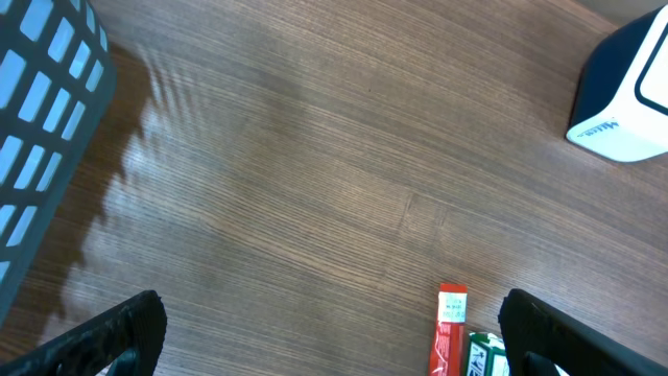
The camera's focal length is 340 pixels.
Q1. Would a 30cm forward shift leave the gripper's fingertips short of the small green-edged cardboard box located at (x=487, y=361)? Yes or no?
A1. no

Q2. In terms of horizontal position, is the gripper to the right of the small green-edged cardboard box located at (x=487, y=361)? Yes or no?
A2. no

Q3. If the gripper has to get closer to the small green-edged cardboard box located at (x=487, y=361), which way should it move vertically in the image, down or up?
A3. down

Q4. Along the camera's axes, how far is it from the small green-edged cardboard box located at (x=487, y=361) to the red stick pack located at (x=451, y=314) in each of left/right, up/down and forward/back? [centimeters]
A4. 2.0cm left, 2.8cm up and 3.0cm forward

